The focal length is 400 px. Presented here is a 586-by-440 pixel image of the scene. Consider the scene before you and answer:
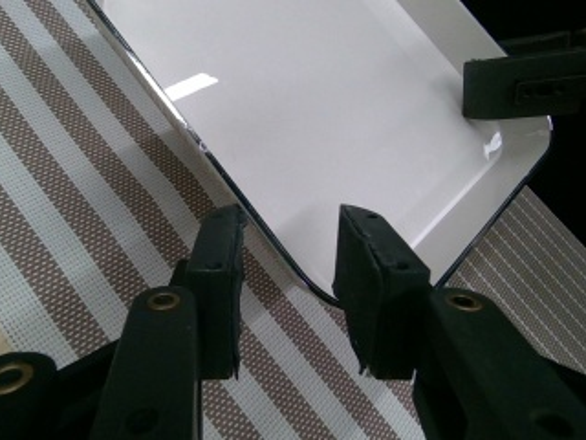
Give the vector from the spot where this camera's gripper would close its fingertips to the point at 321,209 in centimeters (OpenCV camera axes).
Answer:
(0.9, -1.1, 0.6)

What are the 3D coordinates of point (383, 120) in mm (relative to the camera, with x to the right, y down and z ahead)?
(34, -38, 156)

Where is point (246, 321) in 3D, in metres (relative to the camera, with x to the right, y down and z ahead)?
(-0.020, 0.042, 0.164)

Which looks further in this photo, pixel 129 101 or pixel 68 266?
pixel 129 101

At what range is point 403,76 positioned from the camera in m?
0.173

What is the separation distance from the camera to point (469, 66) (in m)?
0.166

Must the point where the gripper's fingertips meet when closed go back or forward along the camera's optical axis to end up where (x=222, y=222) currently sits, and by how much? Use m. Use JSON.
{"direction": "back", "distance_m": 0.023}

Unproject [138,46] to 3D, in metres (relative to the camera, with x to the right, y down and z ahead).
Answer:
(-0.045, -0.051, 0.113)

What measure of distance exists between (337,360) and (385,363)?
10.5 centimetres

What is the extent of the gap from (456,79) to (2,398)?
199 millimetres

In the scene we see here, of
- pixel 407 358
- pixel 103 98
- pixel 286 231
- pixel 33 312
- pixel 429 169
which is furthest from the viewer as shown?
pixel 103 98

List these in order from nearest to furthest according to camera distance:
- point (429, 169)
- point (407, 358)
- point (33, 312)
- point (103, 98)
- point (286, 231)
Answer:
point (407, 358) → point (286, 231) → point (33, 312) → point (429, 169) → point (103, 98)

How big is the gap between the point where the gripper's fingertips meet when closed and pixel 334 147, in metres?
0.041

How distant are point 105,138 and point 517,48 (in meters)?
0.187

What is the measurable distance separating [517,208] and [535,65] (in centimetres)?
14.7

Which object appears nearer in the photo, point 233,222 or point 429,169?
point 233,222

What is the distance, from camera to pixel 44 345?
0.129m

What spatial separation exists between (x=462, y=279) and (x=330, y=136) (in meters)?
0.138

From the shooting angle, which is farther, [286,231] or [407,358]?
[286,231]

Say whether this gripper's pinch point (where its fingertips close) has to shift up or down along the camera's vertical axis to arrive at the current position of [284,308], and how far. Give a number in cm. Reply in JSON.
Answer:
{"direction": "down", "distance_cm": 3.1}

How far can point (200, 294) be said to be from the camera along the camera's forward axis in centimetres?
7.1

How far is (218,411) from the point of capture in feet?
0.476

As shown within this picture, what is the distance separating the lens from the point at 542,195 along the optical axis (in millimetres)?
327

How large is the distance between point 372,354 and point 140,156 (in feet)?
0.462

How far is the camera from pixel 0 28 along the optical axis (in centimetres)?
17.2

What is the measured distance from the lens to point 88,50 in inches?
7.39

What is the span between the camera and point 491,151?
0.593 ft
